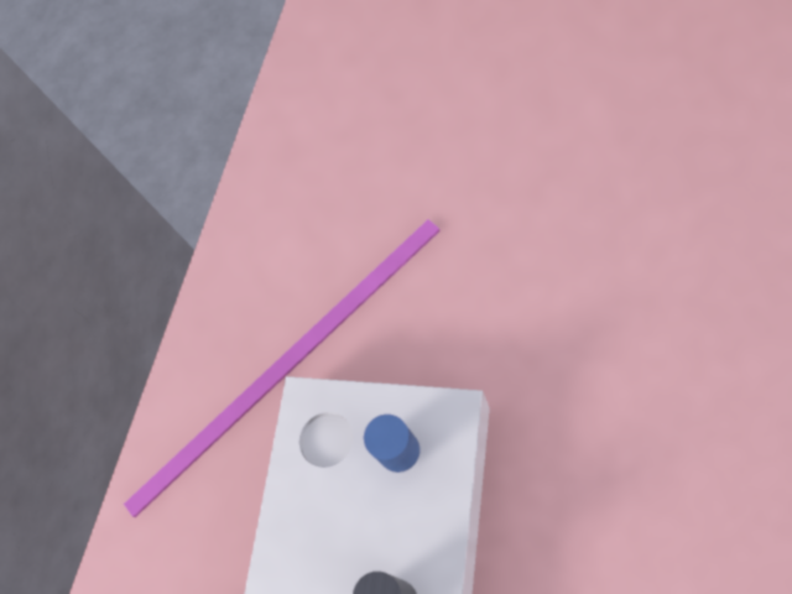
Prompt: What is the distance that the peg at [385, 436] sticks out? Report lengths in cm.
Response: 3 cm

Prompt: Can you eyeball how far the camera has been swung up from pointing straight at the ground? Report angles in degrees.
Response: 26°

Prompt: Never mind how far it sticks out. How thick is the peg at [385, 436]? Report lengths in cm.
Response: 2 cm

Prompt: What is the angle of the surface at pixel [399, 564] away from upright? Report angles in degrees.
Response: 90°

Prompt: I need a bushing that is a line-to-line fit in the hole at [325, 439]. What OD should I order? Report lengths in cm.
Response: 3 cm

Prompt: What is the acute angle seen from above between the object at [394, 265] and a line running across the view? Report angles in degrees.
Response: 43°

